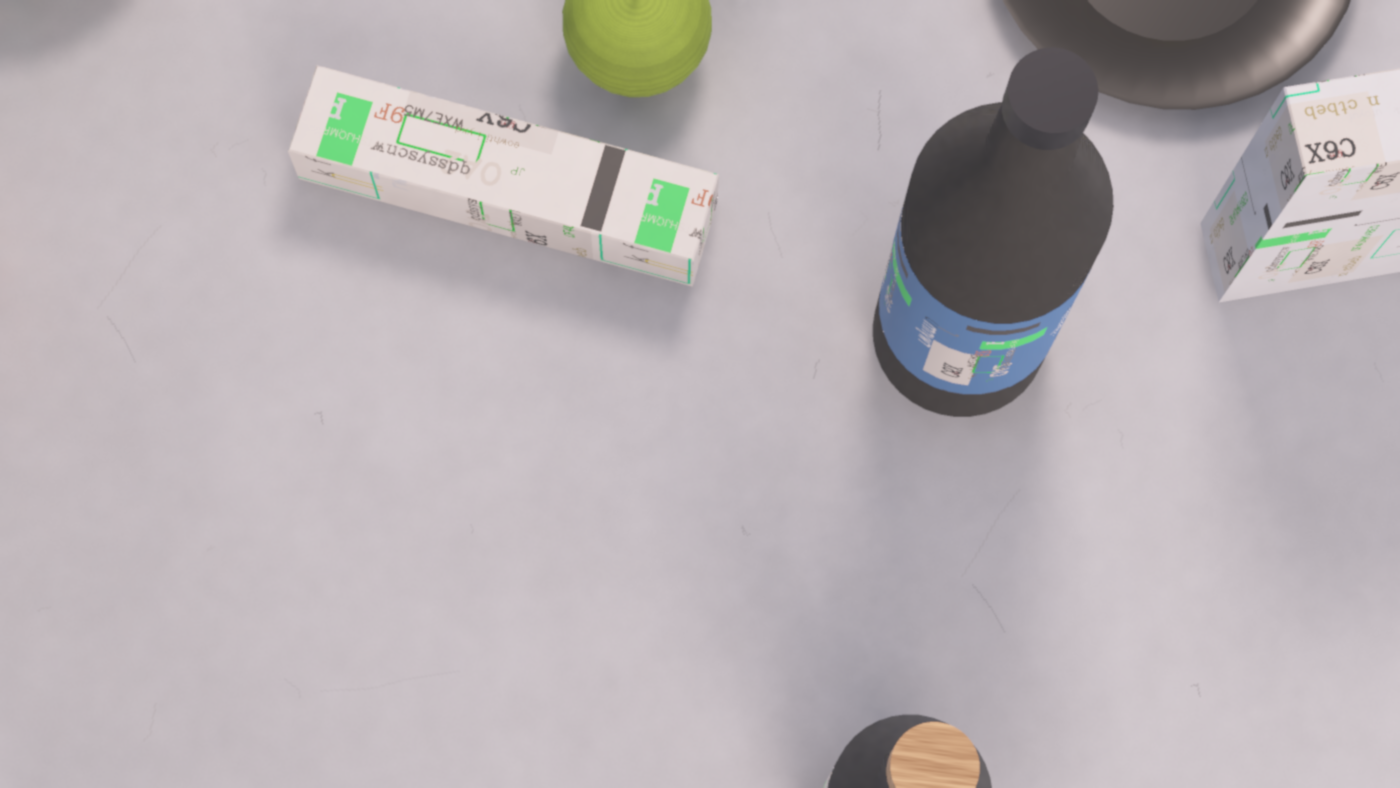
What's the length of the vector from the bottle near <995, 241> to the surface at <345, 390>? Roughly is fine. 333mm.
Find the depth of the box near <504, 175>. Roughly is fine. 1187mm.
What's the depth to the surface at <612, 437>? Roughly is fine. 1200mm.
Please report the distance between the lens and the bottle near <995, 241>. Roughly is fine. 1001mm.
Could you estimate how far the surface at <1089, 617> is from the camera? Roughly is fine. 1183mm.
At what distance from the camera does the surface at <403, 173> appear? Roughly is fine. 1186mm.
